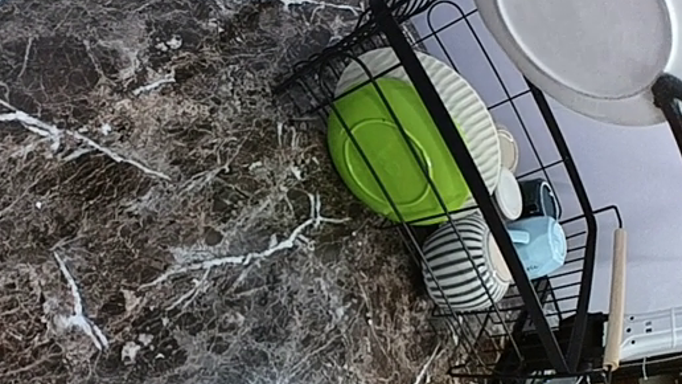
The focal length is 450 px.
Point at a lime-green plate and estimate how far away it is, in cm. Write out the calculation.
Position in the image: (362, 109)
Edges: (355, 91), (427, 223)
Apparent size = sqrt((427 - 355)^2 + (223 - 91)^2) = 150 px
Real size: about 13.7 cm
Depth = focal length * real size / apparent size = 450 * 13.7 / 150 = 41.1 cm
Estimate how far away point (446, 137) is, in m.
0.342
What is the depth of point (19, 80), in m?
0.272
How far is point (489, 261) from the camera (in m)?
0.422
